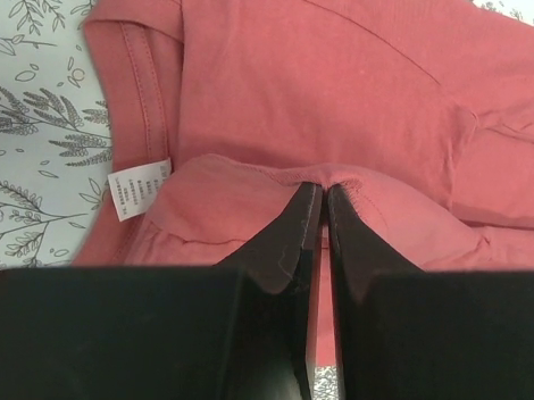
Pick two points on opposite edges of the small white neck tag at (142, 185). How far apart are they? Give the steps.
Physical span ≈ 2.3 cm
Endpoints: (137, 166), (149, 207)
Apparent span = √((149 − 137)² + (207 − 166)²) = 43 px
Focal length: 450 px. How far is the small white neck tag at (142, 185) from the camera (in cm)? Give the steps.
Distance = focal length × physical span ÷ apparent span = 450 × 2.3 ÷ 43 = 24.1 cm
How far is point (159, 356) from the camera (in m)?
0.03
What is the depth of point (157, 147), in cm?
24.2
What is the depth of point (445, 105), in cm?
32.2
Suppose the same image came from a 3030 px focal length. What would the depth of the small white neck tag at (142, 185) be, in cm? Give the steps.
Distance = focal length × physical span ÷ apparent span = 3030 × 2.3 ÷ 43 = 162.1 cm
